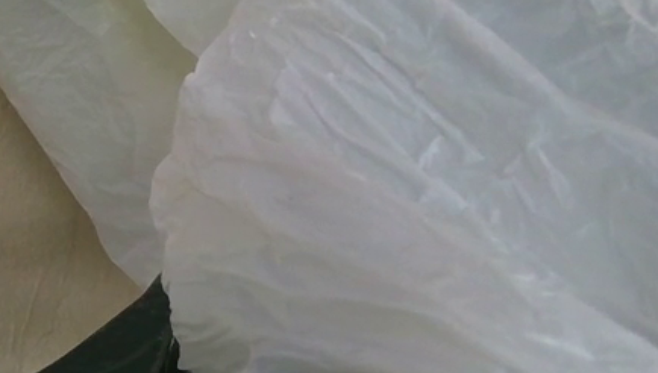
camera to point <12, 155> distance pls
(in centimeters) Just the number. 17.1
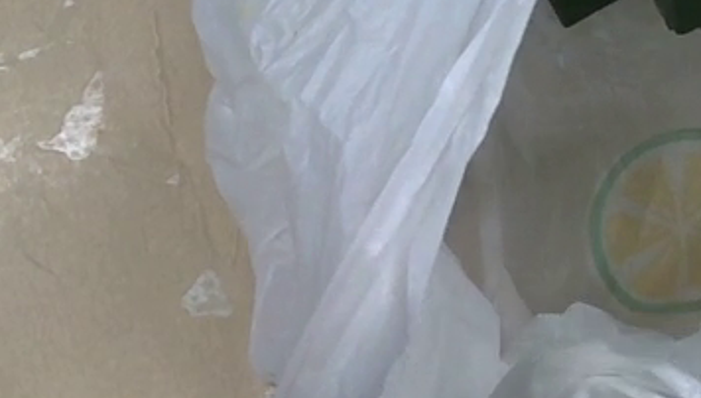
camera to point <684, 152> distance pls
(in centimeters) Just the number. 30.1
